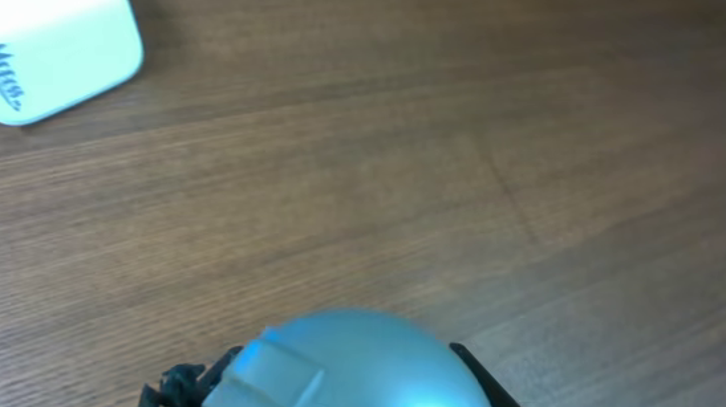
Q: Which one is more distant from the lens: point (446, 357) or point (648, 112)?
A: point (648, 112)
Q: Quick one: point (640, 37) or point (215, 326), which is farther out from the camera?
A: point (640, 37)
Q: For point (409, 28) and point (552, 241), which is farther from the camera?
A: point (409, 28)
